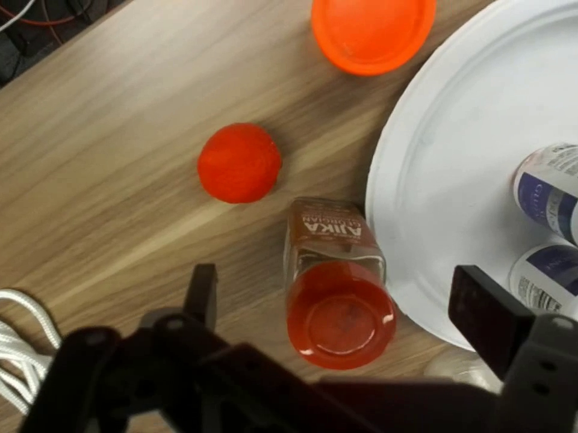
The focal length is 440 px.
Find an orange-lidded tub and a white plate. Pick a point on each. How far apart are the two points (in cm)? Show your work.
Orange-lidded tub: pixel (372, 32), depth: about 18.9 cm
White plate: pixel (424, 181), depth: about 25.9 cm
Offset in the image plane: about 7.6 cm
Depth offset = 25.9 - 18.9 = 7.0 cm
Straight-line distance = sqrt(offset in the image plane^2 + depth offset^2) = sqrt(7.6^2 + 7.0^2) = 10.3 cm
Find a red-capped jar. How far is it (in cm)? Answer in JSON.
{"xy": [336, 285], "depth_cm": 17.2}
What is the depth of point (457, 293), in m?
0.154
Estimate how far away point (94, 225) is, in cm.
28.6
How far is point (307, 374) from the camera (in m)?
0.316
